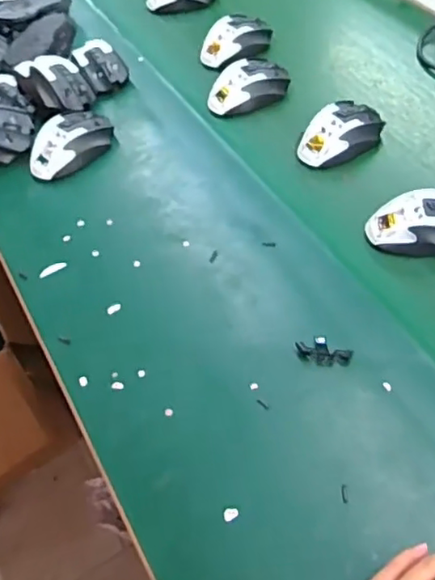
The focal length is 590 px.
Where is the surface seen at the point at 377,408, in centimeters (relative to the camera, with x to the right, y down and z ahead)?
(14.1, 10.4, 51.2)

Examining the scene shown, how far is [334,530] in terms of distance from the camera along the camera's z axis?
0.46 metres

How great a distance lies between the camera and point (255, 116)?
2.607ft

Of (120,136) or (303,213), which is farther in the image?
(120,136)

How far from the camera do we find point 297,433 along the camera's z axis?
507 mm

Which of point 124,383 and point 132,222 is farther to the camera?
point 132,222

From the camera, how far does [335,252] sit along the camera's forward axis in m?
0.61

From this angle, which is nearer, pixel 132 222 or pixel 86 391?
pixel 86 391

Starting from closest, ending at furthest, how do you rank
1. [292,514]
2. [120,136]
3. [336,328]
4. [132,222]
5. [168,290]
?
[292,514]
[336,328]
[168,290]
[132,222]
[120,136]

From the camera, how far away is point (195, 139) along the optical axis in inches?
30.19

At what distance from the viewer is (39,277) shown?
65.2 cm

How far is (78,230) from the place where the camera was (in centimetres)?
68.9

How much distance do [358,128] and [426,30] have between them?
0.26m

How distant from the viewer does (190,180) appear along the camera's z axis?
2.372 feet

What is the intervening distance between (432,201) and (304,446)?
291mm

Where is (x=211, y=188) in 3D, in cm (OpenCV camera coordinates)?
(-0.7, -12.1, 70.9)

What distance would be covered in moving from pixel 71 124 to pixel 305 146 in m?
0.29

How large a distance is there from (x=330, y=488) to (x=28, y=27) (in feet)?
2.52

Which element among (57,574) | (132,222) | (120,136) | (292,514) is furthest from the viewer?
(57,574)

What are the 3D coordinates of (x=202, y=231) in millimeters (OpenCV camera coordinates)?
(-16, -66, 666)

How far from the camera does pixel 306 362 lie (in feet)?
1.79

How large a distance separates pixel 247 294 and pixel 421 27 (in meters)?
0.53

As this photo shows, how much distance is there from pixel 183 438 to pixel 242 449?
0.05m
